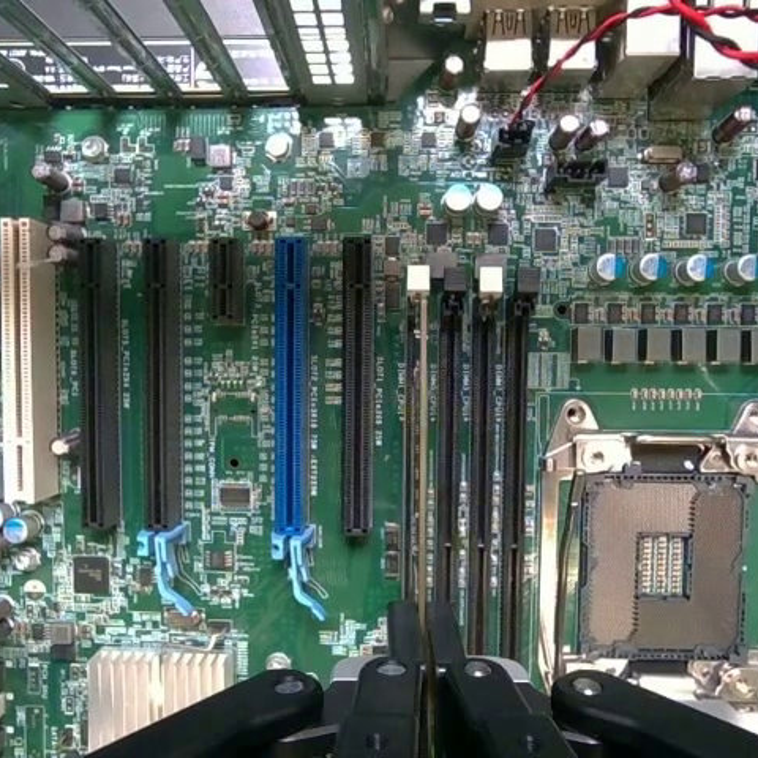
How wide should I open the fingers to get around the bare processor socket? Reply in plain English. To grasp the bare processor socket, the gripper must open about 5.0 centimetres.
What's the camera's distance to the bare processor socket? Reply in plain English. The range from the camera to the bare processor socket is 19.4 centimetres.
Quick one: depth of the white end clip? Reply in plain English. The range from the camera to the white end clip is 17.7 centimetres.
